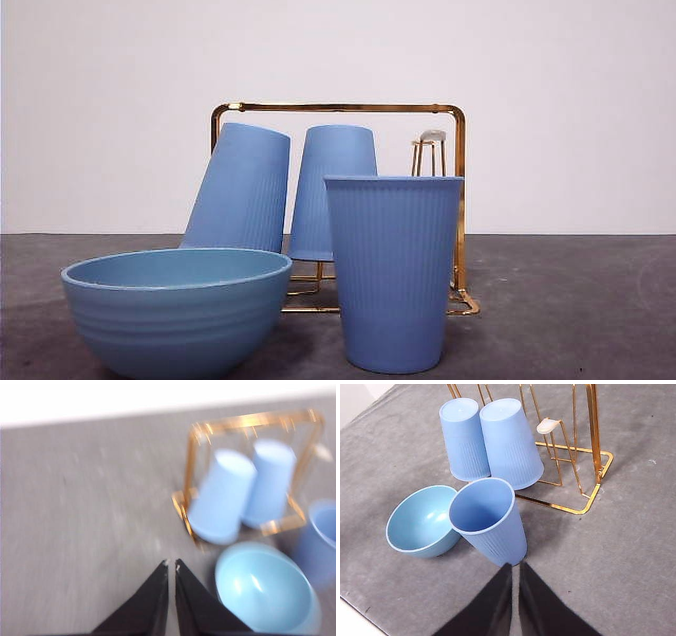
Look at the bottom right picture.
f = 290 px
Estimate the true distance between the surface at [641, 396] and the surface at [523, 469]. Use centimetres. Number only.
29.5

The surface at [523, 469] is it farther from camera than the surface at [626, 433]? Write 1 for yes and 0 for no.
0

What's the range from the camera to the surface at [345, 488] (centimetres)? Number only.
63.5

